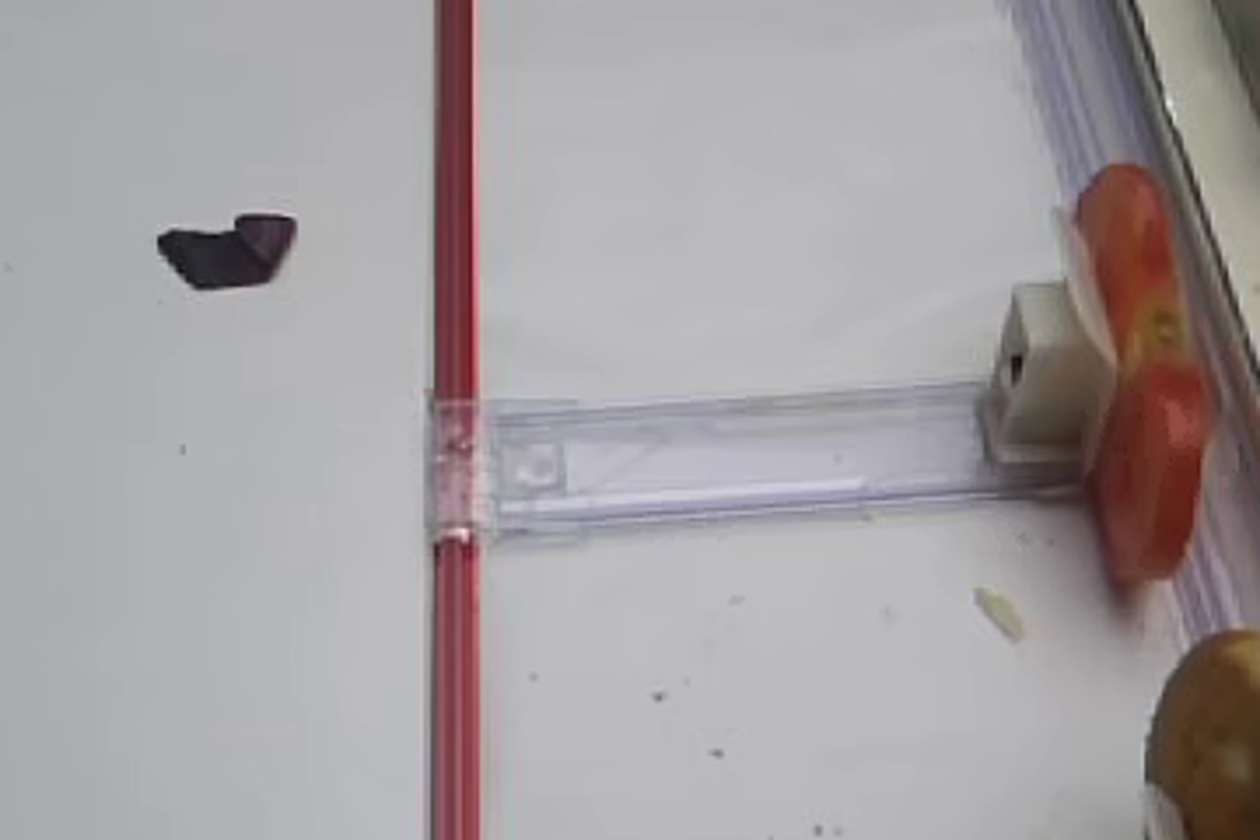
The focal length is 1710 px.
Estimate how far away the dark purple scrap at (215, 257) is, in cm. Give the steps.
True size: about 3.2 cm
Opposite edges: (172, 266), (292, 242)
Size in pixels = sqrt((292 - 172)^2 + (266 - 242)^2) = 122 px
Distance = focal length * true size / size in pixels = 1710 * 3.2 / 122 = 44.9 cm
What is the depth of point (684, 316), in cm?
43.4
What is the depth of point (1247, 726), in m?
0.281
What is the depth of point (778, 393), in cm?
41.9
